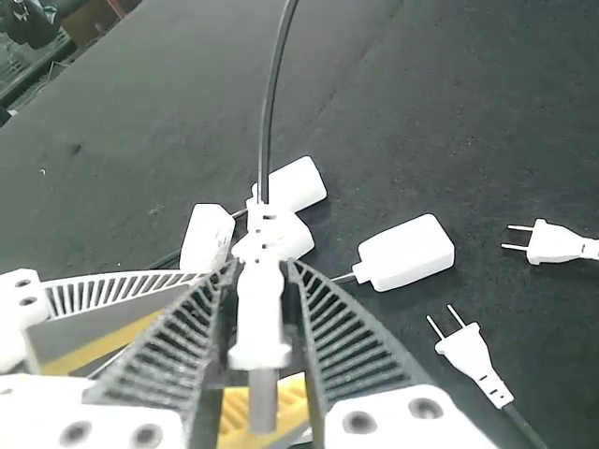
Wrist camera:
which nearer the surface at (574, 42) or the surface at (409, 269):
surface at (409, 269)
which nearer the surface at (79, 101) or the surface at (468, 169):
surface at (468, 169)
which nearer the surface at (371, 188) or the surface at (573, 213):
surface at (573, 213)
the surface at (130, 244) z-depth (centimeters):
35
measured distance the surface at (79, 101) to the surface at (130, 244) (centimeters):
27
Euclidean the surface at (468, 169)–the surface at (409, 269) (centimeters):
9
